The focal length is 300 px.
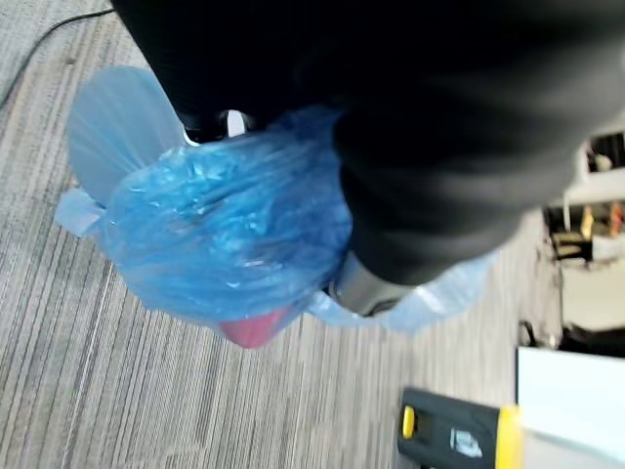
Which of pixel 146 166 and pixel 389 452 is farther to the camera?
pixel 389 452

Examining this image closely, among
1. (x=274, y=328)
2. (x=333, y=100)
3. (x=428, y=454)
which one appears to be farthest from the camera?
(x=428, y=454)

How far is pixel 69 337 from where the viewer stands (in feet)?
1.654

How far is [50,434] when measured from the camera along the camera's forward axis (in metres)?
0.484

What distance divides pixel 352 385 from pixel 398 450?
542mm

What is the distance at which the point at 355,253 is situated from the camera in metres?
0.080

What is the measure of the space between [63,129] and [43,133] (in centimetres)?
2.9

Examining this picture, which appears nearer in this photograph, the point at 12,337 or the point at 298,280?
the point at 298,280

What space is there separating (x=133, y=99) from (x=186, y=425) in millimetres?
721

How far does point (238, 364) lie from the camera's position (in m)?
0.745

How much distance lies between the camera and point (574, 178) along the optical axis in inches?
1.98

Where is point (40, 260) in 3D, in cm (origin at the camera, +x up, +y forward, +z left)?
(-1.1, 47.9, 43.7)

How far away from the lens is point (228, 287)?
0.105 m

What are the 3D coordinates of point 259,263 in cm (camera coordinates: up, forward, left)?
(-0.3, 10.0, 2.0)

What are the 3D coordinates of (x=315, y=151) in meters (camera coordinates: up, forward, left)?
(0.032, 0.096, 0.001)

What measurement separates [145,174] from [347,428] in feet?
3.868

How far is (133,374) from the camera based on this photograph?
57.4 centimetres

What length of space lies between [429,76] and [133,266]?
0.108 m

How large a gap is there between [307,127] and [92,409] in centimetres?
65.6

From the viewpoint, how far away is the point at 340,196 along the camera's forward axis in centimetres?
9.4

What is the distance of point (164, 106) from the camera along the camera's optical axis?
0.352 ft

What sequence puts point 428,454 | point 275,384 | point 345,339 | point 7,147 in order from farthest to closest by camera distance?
1. point 428,454
2. point 345,339
3. point 275,384
4. point 7,147

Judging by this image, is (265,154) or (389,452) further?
(389,452)
